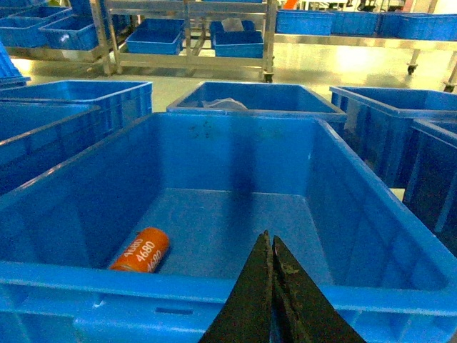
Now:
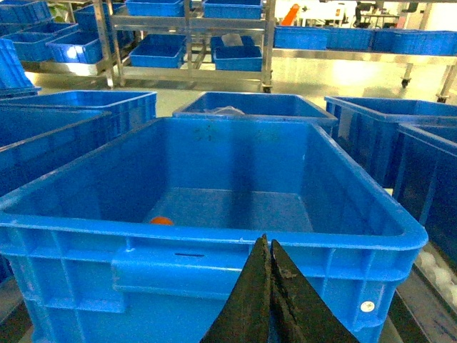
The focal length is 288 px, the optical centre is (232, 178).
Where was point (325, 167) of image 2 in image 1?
[335, 172]
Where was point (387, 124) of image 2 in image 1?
[400, 120]
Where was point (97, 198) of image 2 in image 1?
[77, 212]
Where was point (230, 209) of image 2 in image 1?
[230, 213]
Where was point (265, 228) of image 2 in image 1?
hidden
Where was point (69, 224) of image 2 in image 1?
[19, 274]
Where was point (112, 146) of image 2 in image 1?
[94, 151]
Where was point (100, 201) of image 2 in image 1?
[80, 216]
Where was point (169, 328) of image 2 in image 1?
out of view
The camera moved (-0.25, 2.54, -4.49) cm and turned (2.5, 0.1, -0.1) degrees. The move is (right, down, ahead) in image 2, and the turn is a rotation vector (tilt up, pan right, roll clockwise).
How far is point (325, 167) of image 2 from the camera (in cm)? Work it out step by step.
Same point in image 1: (335, 172)
Lens distortion: small
Corrected for the turn = (335, 172) rotated by (-2.5, -0.1, 0.1) degrees = (334, 185)
Disparity in y = 185 − 167 = 18 px
Pixels from centre = 185 − 178 = 7 px
Depth = (focal length × move down − pixels from centre × move ahead) ÷ disparity = (288 × 2.54 − 7 × (-4.49)) ÷ 18 = (731.52 − (-31.43)) ÷ 18 = 762.95 ÷ 18 = 42.4 cm
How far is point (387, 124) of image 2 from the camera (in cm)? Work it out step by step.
Same point in image 1: (400, 120)
Lens distortion: small
Corrected for the turn = (400, 120) rotated by (-2.5, -0.1, 0.1) degrees = (398, 133)
Disparity in x = 398 − 387 = 11 px
Pixels from centre = 398 − 232 = 166 px
Depth = (focal length × move right − pixels from centre × move ahead) ÷ disparity = (288 × (-0.25) − 166 × (-4.49)) ÷ 11 = (-72 − (-745.34)) ÷ 11 = 673.34 ÷ 11 = 61.2 cm
